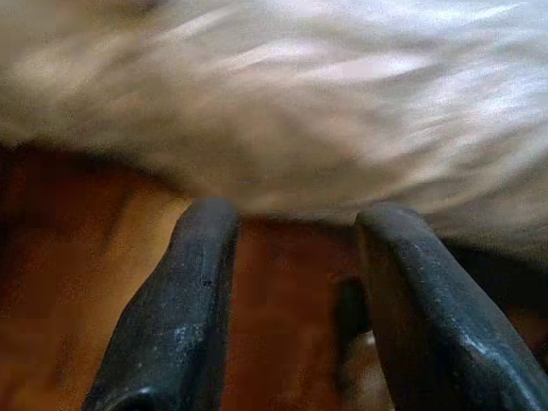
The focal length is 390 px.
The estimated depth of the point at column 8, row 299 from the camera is 80.1 cm.
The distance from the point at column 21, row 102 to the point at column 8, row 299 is 60.5 cm.
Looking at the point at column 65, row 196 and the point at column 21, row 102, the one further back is the point at column 65, row 196.
